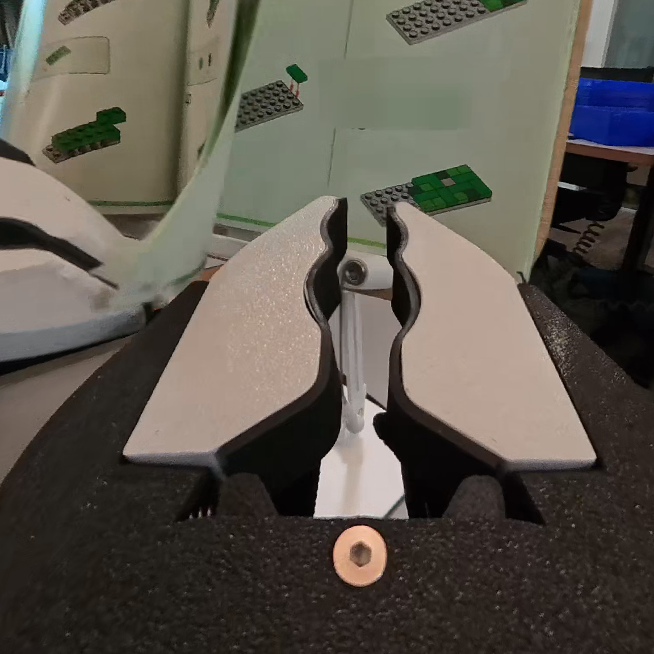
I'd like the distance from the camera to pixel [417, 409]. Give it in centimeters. ~7.2 cm
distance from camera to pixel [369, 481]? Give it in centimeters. ~31.7 cm
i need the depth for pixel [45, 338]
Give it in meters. ~0.100 m
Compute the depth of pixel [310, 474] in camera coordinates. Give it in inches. ~12.4 in
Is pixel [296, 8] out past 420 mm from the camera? No
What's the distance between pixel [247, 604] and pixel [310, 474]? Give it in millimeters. ~270 mm
